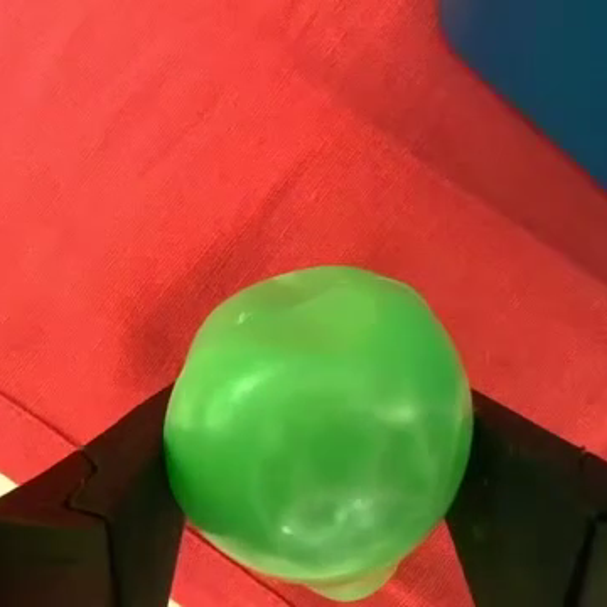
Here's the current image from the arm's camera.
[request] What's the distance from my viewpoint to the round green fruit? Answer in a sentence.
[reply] From the lens, the round green fruit is about 7.1 centimeters away.
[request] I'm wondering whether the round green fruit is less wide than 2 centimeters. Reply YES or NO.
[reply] NO
